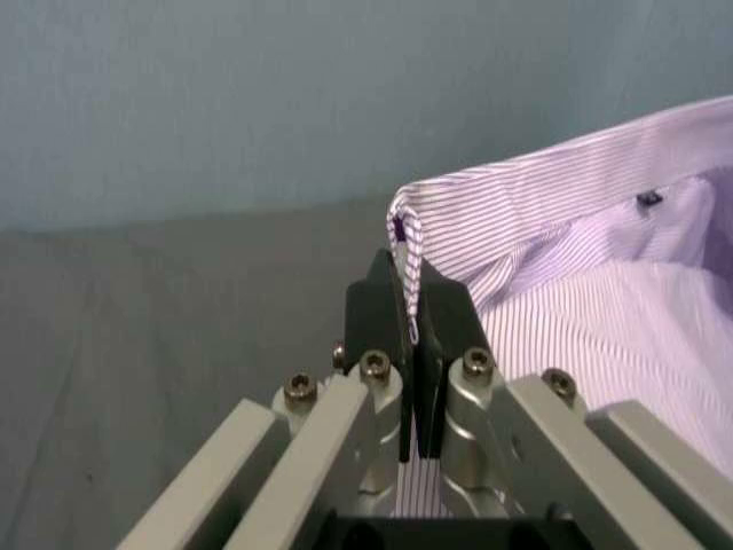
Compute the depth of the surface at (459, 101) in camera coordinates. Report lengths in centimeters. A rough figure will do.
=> The picture puts the surface at (459, 101) at a depth of 52cm.
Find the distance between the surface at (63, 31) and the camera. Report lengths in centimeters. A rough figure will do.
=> As far as I can tell, the surface at (63, 31) is 36cm from the camera.
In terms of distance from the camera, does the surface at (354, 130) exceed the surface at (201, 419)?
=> Yes
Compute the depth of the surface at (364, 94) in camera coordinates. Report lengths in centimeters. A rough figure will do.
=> The surface at (364, 94) appears at a camera distance of 47cm.
